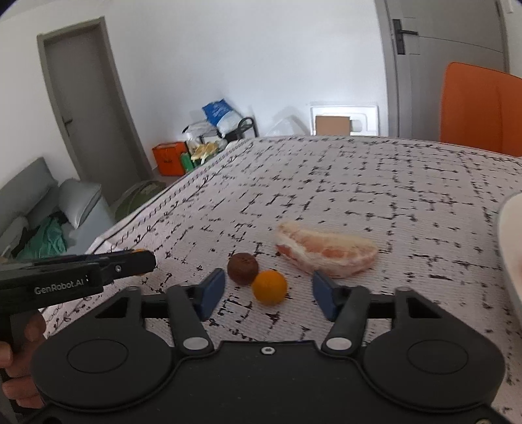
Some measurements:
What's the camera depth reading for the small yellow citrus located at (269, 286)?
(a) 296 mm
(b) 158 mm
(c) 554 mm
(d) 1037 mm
b
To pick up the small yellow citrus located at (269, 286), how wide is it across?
24 mm.
